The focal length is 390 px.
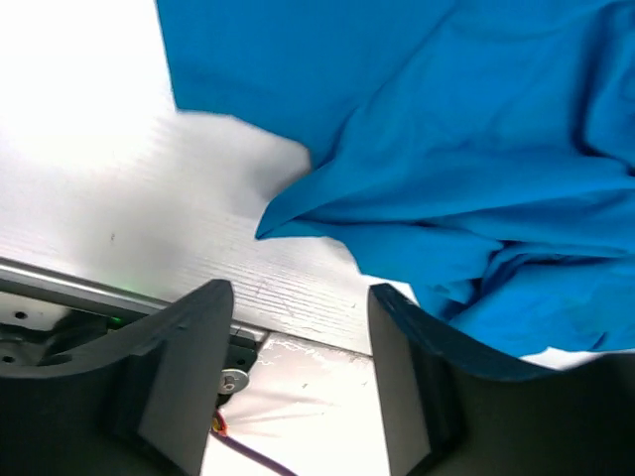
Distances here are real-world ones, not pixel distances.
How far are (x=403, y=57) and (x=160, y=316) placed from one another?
0.164 metres

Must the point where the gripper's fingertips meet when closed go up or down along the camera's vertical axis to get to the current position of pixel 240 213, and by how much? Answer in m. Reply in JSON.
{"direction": "up", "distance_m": 0.034}

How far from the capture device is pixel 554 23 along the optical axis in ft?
0.609

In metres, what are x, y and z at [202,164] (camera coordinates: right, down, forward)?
(-0.057, -0.041, 0.201)

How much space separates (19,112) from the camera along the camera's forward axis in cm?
17.1

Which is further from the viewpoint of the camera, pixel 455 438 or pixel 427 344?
pixel 427 344

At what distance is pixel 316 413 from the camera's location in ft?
1.137

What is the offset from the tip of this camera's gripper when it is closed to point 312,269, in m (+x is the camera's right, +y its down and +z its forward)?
(0.005, 0.000, 0.105)

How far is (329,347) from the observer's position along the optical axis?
11.92 inches

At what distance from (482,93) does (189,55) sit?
15.0 cm

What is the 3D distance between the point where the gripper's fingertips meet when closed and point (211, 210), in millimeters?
92

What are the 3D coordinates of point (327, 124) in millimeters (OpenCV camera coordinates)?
(7, -61, 199)

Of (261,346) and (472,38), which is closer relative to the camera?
(472,38)

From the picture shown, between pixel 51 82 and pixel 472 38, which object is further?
pixel 472 38

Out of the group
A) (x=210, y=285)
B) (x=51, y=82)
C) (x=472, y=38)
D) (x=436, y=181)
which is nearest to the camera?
(x=210, y=285)

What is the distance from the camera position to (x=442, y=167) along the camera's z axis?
0.716 ft

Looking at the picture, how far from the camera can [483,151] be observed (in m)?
0.222

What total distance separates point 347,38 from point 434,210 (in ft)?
0.325

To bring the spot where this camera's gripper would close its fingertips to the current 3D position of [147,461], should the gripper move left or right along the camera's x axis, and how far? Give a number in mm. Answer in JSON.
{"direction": "left", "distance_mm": 29}

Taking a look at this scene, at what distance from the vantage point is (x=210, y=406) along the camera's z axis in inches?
4.87

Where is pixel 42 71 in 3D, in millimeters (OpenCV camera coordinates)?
(-116, -74, 164)

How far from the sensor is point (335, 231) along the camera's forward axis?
8.59 inches

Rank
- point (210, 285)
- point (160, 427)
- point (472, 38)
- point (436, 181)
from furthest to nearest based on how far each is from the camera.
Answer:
point (436, 181) → point (472, 38) → point (210, 285) → point (160, 427)

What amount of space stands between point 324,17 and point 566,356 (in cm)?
38.5

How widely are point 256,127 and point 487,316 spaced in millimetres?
206

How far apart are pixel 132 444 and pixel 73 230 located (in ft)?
0.566

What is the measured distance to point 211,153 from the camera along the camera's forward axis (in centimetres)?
19.9
